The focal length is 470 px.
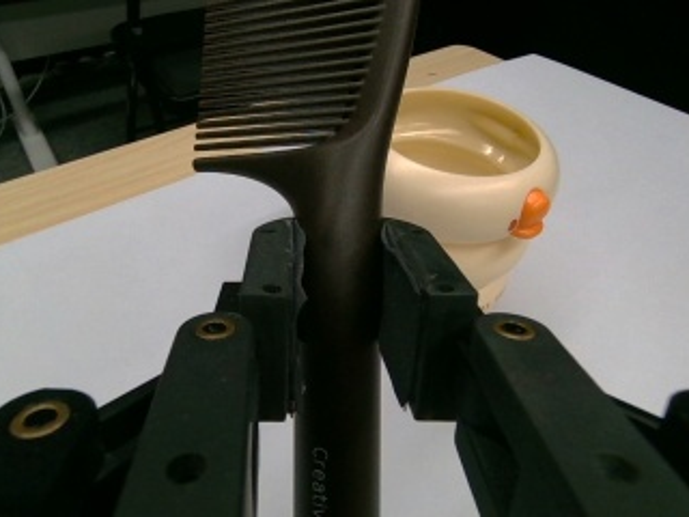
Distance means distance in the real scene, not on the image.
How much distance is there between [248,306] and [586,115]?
48.2 centimetres

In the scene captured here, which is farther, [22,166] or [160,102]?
[22,166]

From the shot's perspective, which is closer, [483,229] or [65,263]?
[483,229]

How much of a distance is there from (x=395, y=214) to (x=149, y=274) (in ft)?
0.500

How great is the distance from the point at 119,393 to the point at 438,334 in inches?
7.39

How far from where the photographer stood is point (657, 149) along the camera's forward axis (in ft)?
1.412

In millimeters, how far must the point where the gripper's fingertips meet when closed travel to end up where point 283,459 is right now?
128

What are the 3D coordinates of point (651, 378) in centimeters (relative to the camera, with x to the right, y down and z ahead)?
(16.0, 6.3, 25.7)

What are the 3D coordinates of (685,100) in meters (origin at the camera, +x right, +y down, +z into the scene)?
(0.644, -0.300, 0.935)

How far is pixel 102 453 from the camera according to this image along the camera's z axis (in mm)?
61

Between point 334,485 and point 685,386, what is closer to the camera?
point 334,485

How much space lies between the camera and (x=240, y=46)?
0.348 ft

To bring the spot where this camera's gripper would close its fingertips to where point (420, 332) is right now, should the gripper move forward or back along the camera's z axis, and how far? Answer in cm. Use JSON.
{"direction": "back", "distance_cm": 3.1}

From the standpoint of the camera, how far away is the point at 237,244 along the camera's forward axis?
0.292 m

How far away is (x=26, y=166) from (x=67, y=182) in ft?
4.153

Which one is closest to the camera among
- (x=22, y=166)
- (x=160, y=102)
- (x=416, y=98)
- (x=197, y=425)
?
(x=197, y=425)

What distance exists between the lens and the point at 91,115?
1.572m

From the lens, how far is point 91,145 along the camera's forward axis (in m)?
1.444

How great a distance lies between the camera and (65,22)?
1279 mm

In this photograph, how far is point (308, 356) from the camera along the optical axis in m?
0.097

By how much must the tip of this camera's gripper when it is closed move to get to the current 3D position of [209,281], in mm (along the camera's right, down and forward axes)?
(-80, 11, 157)

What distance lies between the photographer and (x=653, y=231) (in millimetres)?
346

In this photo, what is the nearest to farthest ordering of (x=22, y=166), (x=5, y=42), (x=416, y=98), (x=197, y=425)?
(x=197, y=425)
(x=416, y=98)
(x=5, y=42)
(x=22, y=166)

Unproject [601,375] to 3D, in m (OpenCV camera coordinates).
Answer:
(0.134, 0.061, 0.254)

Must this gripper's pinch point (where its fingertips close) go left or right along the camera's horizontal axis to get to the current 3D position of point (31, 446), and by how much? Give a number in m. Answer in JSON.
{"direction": "left", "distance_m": 0.038}

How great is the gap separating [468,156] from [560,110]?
252 millimetres
